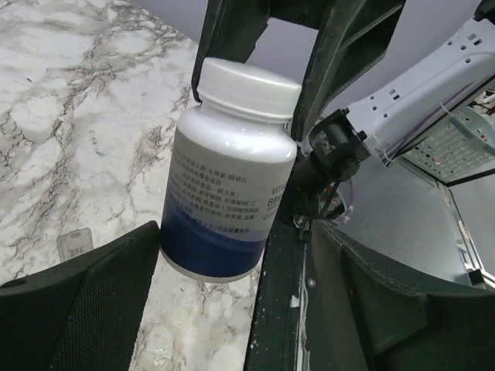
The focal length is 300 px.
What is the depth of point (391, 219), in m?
0.643
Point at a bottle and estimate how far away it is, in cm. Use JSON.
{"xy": [234, 154], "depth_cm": 10.2}
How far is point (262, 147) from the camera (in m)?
0.105
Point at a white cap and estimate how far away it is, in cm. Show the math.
Pixel: (258, 94)
Opposite edges: (200, 78), (295, 105)
Apparent size = √((295 − 200)² + (105 − 78)²) = 99 px
True size ≈ 3.5 cm
Distance from the camera = focal length × true size ÷ apparent size = 300 × 3.5 ÷ 99 = 10.6 cm
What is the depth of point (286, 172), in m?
0.117
